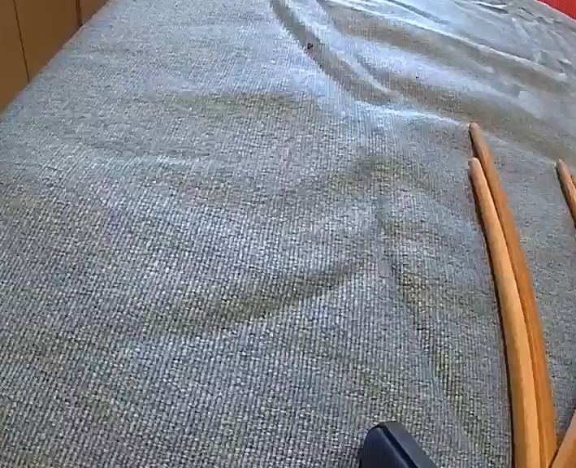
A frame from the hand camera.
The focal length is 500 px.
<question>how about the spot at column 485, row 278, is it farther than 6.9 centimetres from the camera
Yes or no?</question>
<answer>yes</answer>
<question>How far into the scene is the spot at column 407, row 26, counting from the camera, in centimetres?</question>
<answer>29.0 centimetres</answer>
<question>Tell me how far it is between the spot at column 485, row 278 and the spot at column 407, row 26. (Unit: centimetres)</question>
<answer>19.1 centimetres</answer>
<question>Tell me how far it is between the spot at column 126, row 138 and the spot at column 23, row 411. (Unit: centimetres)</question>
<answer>10.3 centimetres</answer>
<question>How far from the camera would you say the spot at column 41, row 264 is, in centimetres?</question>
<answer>12.6 centimetres</answer>
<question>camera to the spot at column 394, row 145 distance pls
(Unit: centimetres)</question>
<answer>19.8 centimetres</answer>
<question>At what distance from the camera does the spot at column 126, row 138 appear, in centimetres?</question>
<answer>16.8 centimetres</answer>
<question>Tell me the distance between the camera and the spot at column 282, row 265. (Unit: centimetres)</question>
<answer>14.6 centimetres</answer>
